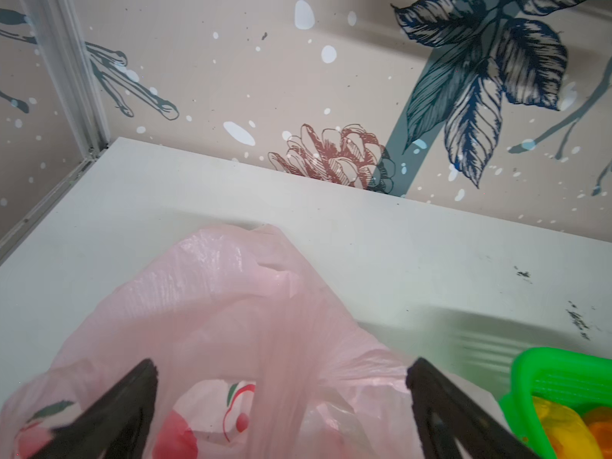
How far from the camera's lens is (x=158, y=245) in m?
0.341

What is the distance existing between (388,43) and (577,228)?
2.023 ft

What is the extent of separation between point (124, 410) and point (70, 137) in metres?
0.545

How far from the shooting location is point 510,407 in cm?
25.5

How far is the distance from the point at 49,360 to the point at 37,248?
14.2 centimetres

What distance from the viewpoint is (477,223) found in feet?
1.897

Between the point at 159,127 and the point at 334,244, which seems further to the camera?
the point at 159,127

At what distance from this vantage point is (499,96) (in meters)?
0.459

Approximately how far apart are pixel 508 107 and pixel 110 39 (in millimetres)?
662

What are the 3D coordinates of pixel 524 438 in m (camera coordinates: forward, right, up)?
(0.236, 0.180, -0.162)

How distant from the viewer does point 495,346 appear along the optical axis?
0.391 m

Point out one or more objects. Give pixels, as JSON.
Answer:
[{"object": "pale pink plastic bag", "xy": [233, 293]}]

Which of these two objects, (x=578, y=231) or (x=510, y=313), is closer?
(x=510, y=313)

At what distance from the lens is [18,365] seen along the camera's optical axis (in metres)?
0.223

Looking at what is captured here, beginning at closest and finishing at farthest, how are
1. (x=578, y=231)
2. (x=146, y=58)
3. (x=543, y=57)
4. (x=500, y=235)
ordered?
(x=146, y=58), (x=543, y=57), (x=500, y=235), (x=578, y=231)

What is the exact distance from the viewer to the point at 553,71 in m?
0.435

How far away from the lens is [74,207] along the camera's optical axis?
1.118 ft

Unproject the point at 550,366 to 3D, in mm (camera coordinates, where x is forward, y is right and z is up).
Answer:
(279, 237, -125)
